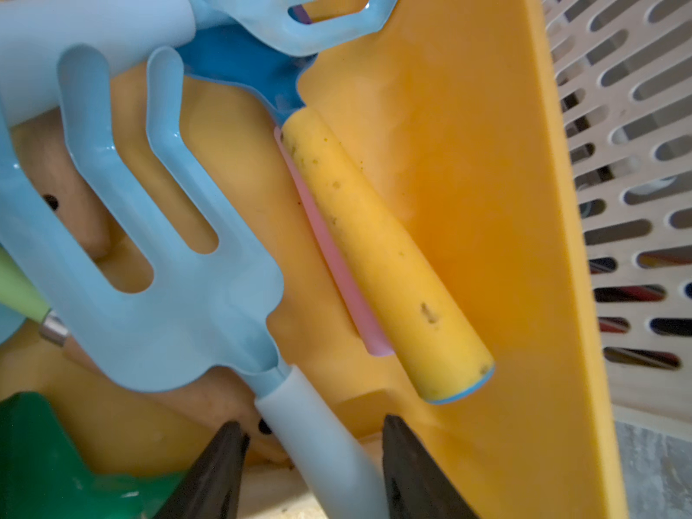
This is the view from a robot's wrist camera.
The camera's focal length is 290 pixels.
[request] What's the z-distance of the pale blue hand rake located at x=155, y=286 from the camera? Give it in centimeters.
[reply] 8.5 cm
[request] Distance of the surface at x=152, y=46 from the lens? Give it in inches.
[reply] 3.9 in
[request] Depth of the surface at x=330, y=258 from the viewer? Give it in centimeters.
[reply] 12.0 cm
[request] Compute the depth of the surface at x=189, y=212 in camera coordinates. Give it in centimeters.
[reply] 10.9 cm
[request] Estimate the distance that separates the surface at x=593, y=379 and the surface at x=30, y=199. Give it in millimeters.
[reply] 157 mm
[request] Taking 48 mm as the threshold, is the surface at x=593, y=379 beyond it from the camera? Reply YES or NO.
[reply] YES
